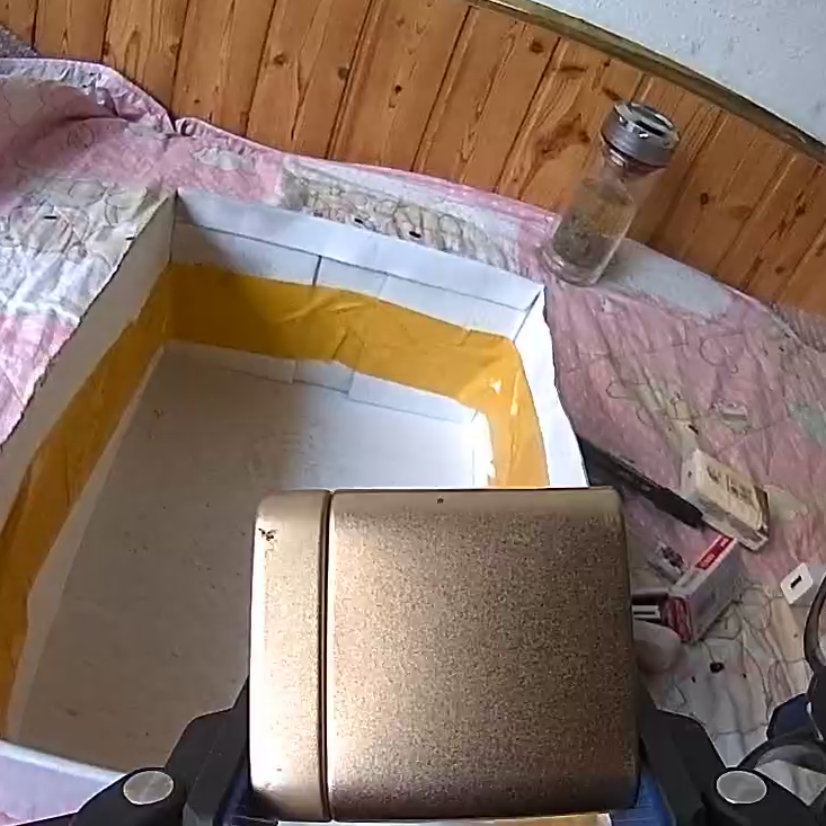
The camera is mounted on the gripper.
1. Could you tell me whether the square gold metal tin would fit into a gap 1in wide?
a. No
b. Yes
a
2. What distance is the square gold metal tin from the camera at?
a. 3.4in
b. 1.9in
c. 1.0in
a
